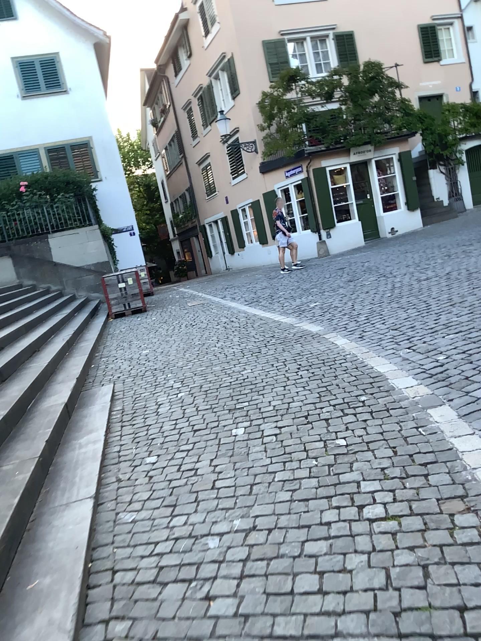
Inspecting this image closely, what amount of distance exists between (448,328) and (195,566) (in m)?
3.50

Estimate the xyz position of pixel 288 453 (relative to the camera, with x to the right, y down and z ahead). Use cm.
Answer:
(28, 79, 302)

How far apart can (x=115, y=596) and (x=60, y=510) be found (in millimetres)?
827

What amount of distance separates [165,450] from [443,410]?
5.68ft

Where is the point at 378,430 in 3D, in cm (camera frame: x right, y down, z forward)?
(80, 68, 308)

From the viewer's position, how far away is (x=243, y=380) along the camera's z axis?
15.2 ft

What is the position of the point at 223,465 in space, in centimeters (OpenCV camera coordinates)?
(-9, 86, 301)

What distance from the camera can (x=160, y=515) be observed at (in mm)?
2584

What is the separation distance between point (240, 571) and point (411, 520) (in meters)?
0.71

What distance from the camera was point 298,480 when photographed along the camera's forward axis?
267 centimetres

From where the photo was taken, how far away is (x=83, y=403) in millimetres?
4691

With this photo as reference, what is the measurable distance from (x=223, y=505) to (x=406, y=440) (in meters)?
1.06

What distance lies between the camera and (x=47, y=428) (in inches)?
152

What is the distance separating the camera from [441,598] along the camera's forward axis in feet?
5.61

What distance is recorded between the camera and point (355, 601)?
1775 millimetres

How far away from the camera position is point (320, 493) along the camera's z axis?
8.20ft

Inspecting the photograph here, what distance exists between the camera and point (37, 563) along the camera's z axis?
2.28 m
